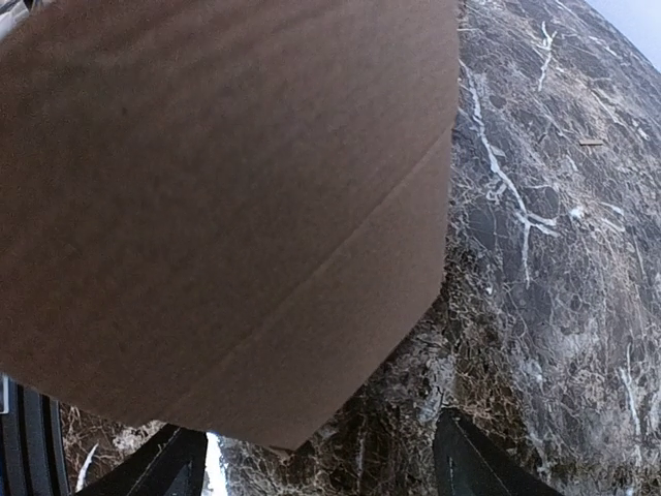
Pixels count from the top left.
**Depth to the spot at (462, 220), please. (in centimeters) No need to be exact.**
21 cm

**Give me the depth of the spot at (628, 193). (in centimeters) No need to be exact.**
21 cm

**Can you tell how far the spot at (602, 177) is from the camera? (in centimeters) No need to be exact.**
22 cm

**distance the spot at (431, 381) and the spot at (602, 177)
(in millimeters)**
216 mm

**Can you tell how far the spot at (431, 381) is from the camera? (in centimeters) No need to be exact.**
17 cm

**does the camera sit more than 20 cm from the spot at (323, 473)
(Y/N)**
N

